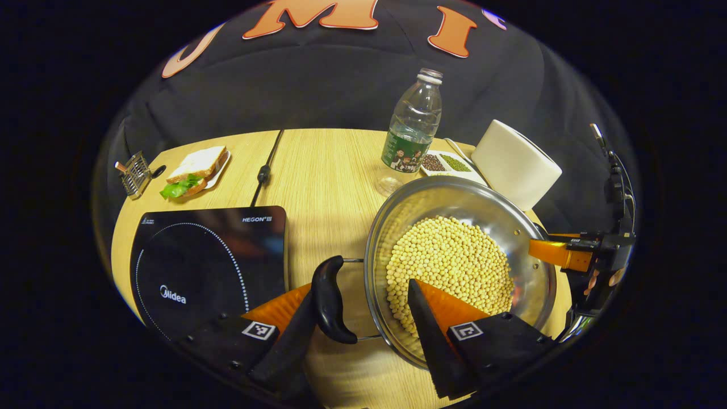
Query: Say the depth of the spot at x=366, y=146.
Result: 38.5 cm
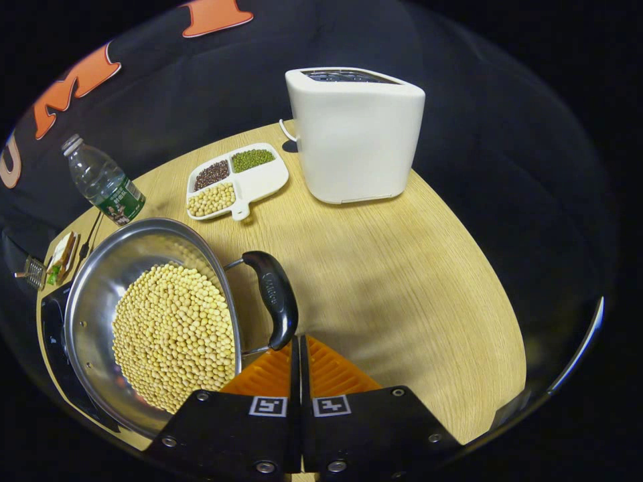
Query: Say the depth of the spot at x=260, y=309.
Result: 17.6 cm
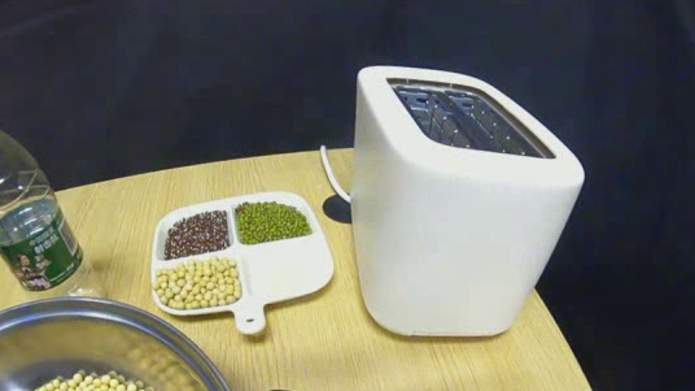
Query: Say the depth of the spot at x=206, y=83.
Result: 52.9 cm
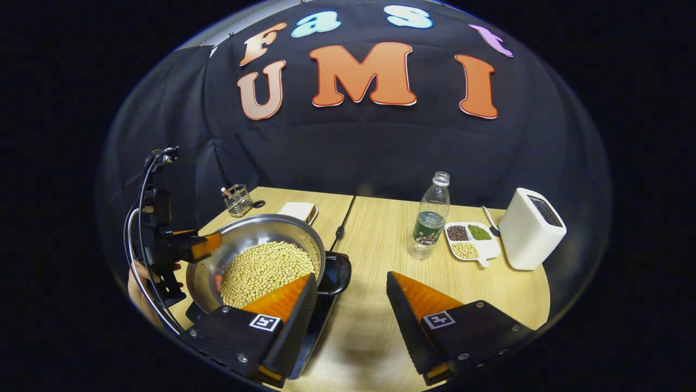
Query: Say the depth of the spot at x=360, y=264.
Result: 37.0 cm
